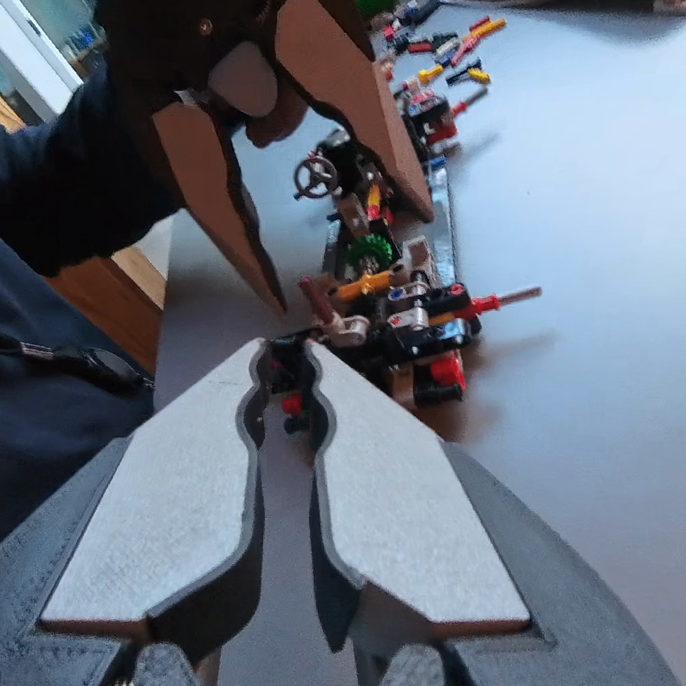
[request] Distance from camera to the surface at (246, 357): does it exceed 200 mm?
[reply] no
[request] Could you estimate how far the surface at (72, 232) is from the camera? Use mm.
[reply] It's about 382 mm away.
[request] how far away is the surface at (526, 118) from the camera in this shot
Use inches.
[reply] It's about 12.3 in away.
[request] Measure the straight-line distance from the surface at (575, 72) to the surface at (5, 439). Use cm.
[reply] Around 36.3 cm, point to point.
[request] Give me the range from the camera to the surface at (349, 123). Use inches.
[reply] Roughly 8.3 in from the viewpoint.
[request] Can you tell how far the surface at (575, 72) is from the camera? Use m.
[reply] 0.320 m.
